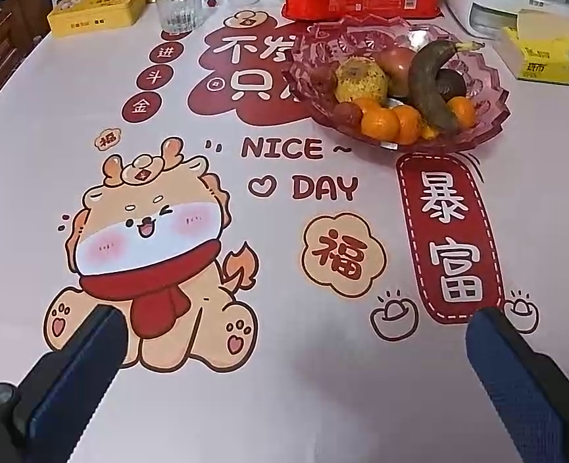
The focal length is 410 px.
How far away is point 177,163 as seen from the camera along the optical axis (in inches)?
17.61

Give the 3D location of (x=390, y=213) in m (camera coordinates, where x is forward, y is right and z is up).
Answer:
(0.409, 0.109, 0.017)

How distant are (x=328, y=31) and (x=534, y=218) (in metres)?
0.358

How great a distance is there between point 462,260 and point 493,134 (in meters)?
0.137

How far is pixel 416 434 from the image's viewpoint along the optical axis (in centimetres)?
29.1

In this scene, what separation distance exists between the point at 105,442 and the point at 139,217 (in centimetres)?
23.0

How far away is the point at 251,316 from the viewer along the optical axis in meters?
0.352

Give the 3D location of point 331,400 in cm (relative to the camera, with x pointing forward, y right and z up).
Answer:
(31.1, 3.7, -13.9)

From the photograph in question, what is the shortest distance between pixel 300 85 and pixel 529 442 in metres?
0.419

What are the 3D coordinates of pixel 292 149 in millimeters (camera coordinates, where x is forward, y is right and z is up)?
(459, 9, 94)

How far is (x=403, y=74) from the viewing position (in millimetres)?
460

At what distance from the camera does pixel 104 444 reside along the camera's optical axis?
0.284 metres

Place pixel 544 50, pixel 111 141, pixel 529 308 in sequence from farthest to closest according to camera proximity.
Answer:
pixel 544 50
pixel 111 141
pixel 529 308

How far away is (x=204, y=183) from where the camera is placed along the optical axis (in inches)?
16.98

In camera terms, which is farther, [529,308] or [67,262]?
[67,262]

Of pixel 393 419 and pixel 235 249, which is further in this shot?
pixel 235 249

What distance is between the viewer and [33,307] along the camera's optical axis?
1.139 feet

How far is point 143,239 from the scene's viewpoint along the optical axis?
1.288 feet

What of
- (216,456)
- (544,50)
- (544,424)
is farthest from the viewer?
(544,50)

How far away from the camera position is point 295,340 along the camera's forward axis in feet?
1.113

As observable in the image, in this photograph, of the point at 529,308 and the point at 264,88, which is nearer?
the point at 529,308

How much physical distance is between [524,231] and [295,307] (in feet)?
0.877

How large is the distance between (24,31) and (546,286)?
197.8 cm
